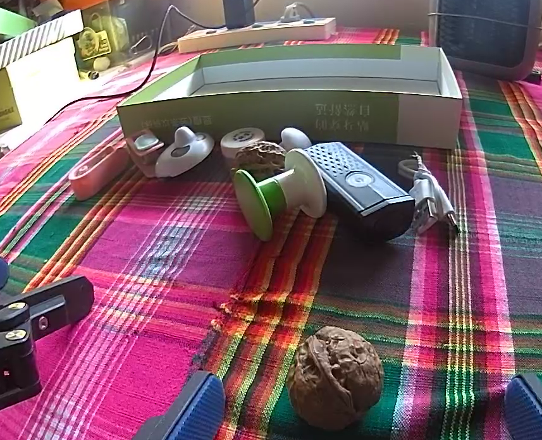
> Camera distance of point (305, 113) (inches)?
Approximately 9.1 inches.
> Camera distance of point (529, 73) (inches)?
Approximately 12.4 inches.
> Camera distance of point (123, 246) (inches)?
Approximately 7.6 inches.
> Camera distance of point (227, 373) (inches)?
Approximately 4.9 inches.
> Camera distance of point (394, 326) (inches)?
Approximately 5.0 inches.
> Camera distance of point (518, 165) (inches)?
Approximately 7.9 inches.
